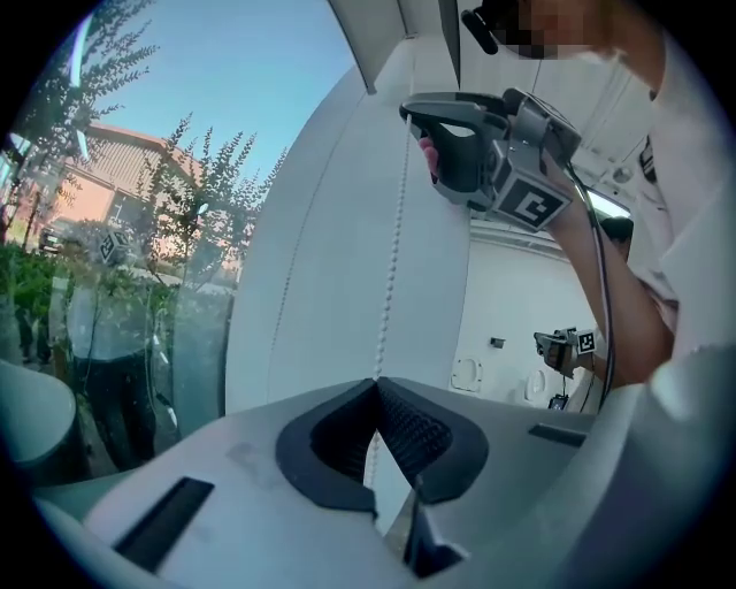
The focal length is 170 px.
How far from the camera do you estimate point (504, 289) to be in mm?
2135

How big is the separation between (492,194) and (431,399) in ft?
0.575

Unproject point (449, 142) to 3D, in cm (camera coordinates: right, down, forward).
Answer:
(7.7, -14.8, 12.9)

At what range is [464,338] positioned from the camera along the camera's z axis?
2172 millimetres

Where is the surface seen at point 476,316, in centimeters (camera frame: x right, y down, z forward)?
(147.4, 32.8, 218.5)

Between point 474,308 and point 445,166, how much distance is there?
2519 millimetres

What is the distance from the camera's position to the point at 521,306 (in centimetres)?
199.5

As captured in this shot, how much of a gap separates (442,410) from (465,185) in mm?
182

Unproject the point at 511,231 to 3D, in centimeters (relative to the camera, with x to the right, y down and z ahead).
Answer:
(185.9, -81.7, 185.6)

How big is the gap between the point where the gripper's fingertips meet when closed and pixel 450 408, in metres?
0.055

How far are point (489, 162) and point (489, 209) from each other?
0.045 meters

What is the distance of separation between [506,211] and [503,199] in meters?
0.014

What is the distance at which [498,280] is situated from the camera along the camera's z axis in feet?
7.187

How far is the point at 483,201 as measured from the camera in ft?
0.459

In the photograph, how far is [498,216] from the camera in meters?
0.142

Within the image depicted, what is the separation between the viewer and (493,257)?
89.64 inches

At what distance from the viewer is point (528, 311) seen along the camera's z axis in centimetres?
194.4

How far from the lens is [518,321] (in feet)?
6.450

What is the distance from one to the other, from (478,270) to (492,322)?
77.6cm
